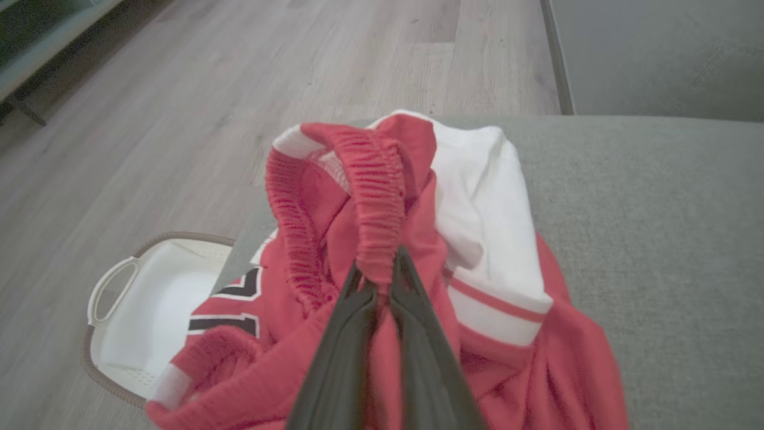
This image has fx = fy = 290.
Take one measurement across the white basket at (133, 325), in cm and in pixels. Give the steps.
Real span ~ 24.1 cm
Opposite edges: (102, 385), (183, 232)
Span in pixels = sqrt((183 - 102)**2 + (385 - 232)**2) = 173 px
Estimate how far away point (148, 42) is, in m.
1.311
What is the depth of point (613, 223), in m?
0.155
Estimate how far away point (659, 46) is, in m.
0.343
